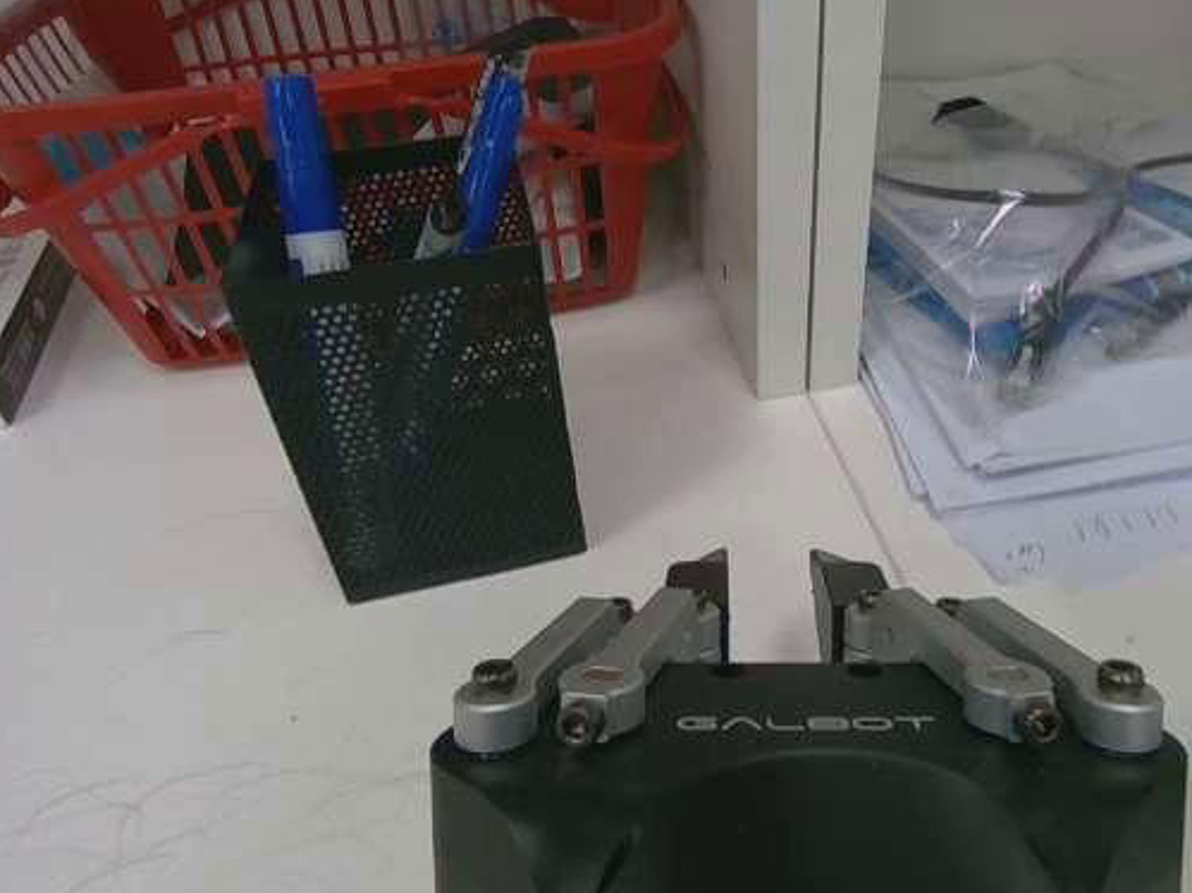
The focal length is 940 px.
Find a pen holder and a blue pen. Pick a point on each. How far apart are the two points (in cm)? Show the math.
Pen holder: at (407, 373), depth ≈ 23.2 cm
Blue pen: at (304, 180), depth ≈ 24.9 cm
Gap in the image plane ≈ 6.1 cm
Depth gap = 24.9 − 23.2 = 1.7 cm
Distance = √(gap in the image plane² + depth gap²) = √(6.1² + 1.7²) = 6.3 cm
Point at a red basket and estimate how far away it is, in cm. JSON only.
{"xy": [134, 180], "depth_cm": 28.9}
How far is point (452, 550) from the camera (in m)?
0.270
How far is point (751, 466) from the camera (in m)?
0.316
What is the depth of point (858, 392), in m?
0.343
